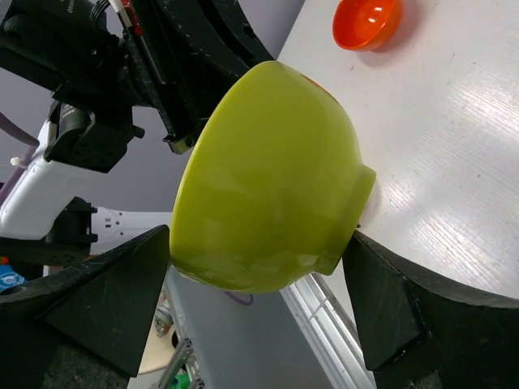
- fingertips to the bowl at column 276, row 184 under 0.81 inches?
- Nope.
